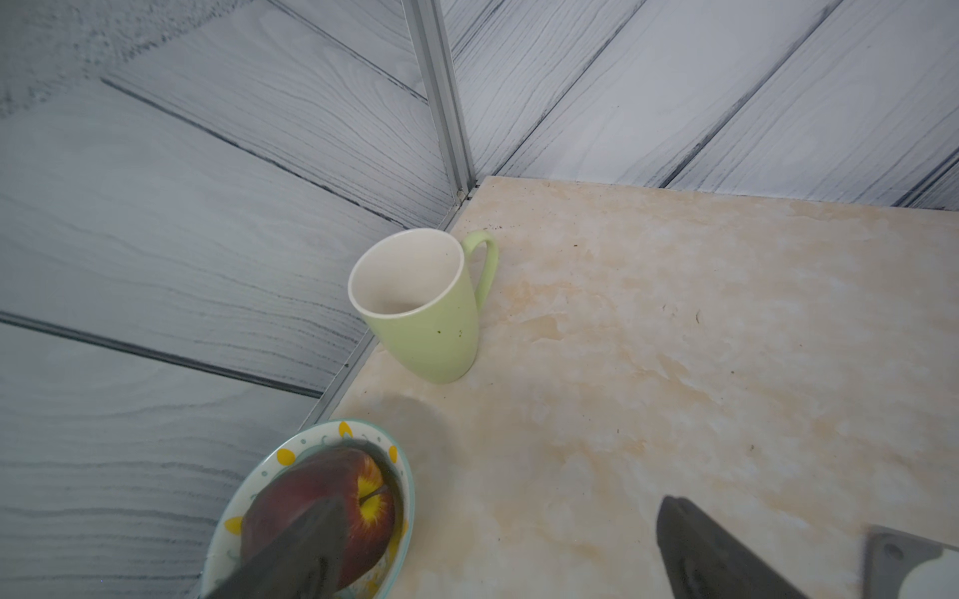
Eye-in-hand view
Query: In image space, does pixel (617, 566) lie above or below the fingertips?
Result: Below
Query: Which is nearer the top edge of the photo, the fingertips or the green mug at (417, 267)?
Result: The green mug at (417, 267)
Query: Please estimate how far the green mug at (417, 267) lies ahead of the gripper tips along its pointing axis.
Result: ~17.8 centimetres
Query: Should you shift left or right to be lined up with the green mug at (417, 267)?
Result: Left
